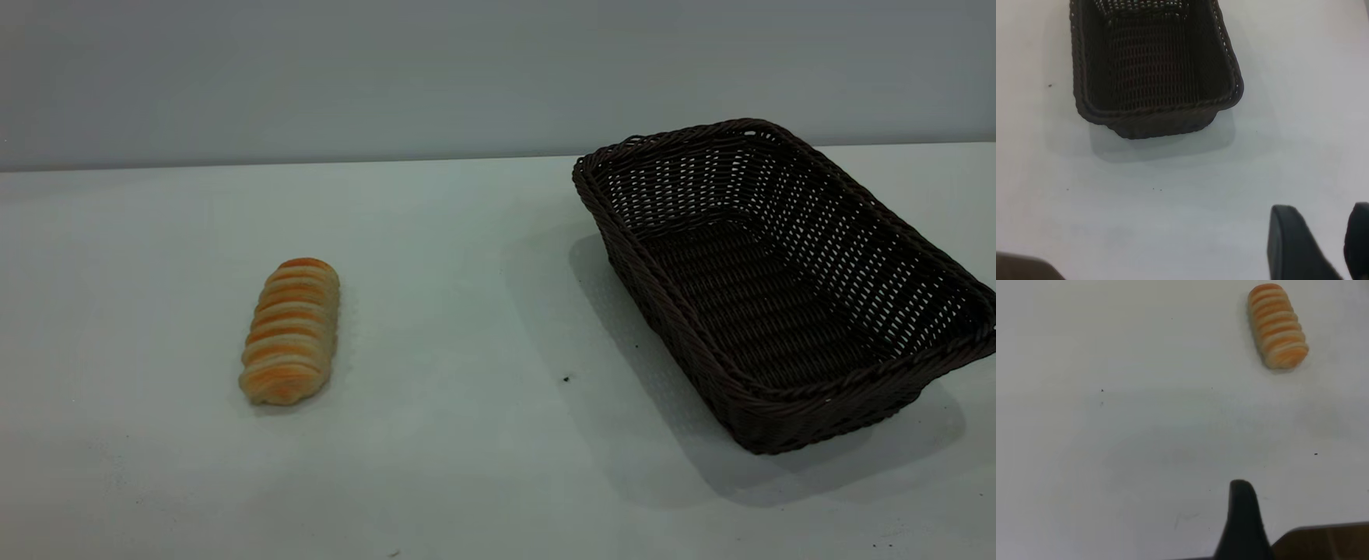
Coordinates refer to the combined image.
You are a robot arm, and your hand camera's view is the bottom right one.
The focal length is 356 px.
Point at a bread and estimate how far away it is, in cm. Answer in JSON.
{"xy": [1277, 325], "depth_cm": 50.5}
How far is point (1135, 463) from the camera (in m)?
0.449
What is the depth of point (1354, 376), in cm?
51.5
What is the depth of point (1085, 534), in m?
0.409
